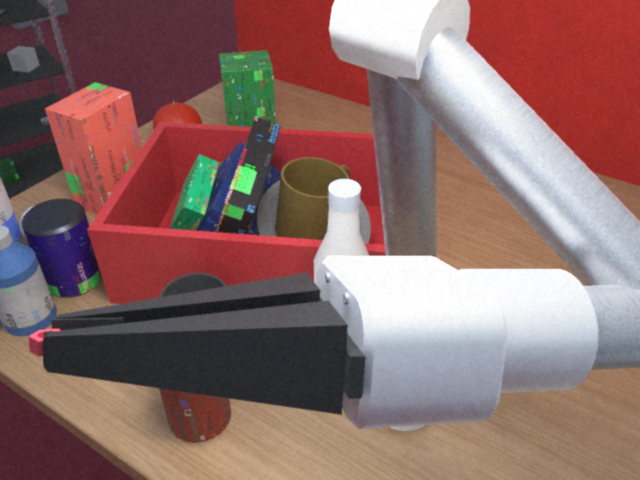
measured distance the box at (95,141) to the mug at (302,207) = 33 centimeters
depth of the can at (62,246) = 74 centimeters
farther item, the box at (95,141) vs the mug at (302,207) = The box
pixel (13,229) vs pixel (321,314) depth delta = 62 centimeters
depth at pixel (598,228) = 31 centimeters
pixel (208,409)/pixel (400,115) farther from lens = Pixel (208,409)
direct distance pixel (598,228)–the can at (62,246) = 62 centimeters
